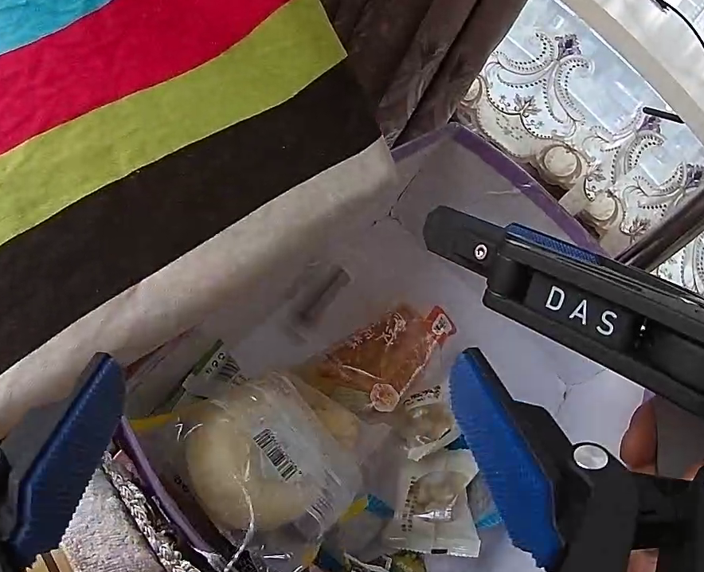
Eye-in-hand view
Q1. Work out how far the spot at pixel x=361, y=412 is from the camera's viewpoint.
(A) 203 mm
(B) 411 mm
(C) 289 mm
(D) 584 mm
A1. C

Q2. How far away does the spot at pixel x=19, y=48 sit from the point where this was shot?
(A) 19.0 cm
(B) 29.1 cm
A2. A

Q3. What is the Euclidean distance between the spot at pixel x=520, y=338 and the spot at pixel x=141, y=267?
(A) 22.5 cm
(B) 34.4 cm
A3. B

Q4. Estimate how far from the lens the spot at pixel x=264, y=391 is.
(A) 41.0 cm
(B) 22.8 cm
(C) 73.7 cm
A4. B

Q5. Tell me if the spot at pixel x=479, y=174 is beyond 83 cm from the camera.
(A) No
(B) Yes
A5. A

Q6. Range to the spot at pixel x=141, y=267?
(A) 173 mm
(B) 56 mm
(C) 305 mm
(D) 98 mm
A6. A

